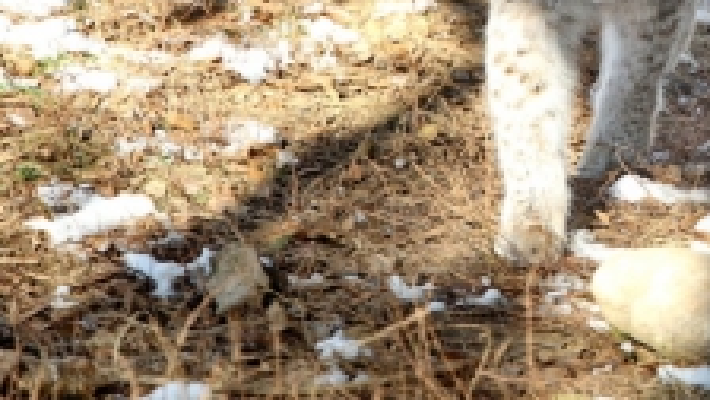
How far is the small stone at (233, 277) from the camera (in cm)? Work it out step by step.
Opposite edges: (225, 245), (252, 303)
Physical size ≈ 14.2 cm
Size in pixels = sqrt((252 - 225)^2 + (303 - 245)^2) = 64 px
Focal length ≈ 3270 px
Distance from the camera = focal length * physical size / size in pixels = 3270 * 14.2 / 64 = 725.5 cm
